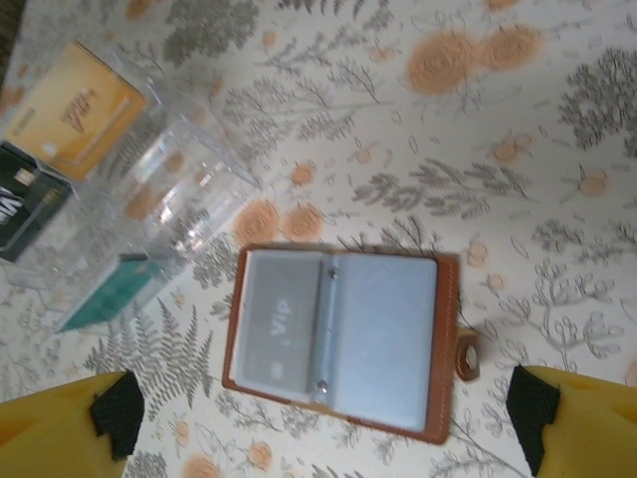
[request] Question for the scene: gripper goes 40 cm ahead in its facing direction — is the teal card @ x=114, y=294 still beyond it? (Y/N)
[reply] N.
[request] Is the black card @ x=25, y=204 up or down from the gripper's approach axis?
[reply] down
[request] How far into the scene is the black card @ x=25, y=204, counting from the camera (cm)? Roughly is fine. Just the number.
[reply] 30
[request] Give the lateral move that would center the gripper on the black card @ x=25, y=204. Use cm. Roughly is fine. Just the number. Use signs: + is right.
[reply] -23
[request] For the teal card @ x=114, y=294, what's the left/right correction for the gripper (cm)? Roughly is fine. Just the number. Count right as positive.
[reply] -17
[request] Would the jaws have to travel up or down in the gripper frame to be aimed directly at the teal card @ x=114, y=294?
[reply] down
